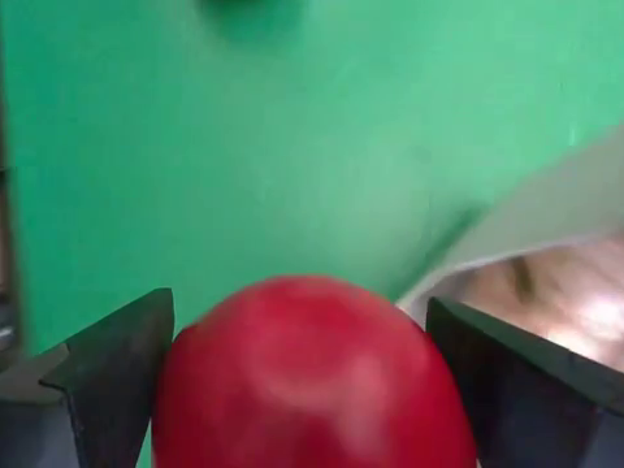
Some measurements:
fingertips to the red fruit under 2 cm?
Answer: No
